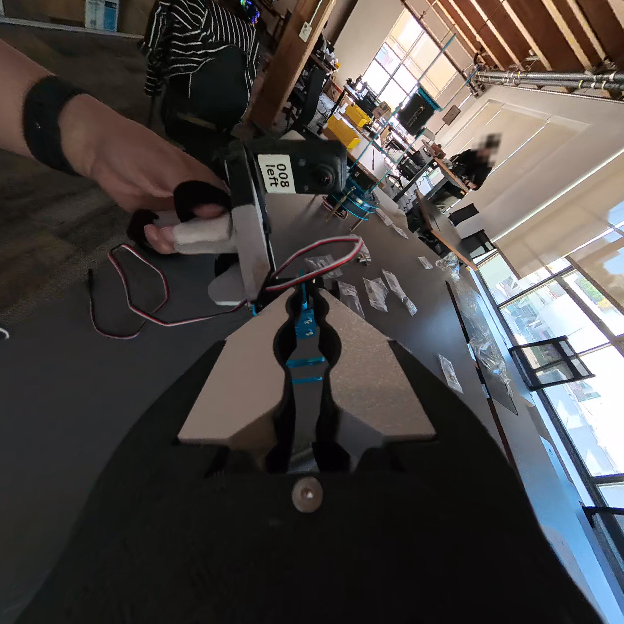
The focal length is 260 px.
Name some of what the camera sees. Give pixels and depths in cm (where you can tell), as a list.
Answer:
- blue metal bracket (305, 317)
- dark table (101, 405): 16.0 cm
- round blue assembly (357, 202): 47.1 cm

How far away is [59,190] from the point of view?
1.301 m

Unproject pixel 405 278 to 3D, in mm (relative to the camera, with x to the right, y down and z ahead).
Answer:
(208, -75, 585)

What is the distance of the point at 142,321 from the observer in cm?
20.1

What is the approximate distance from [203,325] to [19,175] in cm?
174.6

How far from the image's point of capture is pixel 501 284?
4.414m

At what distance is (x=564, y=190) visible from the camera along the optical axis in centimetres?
391.9

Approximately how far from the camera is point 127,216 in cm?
146.0

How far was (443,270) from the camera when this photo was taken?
31.79 inches

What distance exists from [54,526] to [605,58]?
637.8cm

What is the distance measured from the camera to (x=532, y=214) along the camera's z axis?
4327 millimetres

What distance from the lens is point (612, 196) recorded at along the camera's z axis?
3520 mm

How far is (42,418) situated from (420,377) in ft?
0.635

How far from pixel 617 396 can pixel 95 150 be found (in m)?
4.160

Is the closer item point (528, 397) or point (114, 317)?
point (114, 317)

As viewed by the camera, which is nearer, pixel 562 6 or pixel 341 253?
pixel 341 253

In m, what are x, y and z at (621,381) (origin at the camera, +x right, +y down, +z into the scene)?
(3.144, 0.708, 2.659)

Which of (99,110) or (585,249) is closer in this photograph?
(99,110)
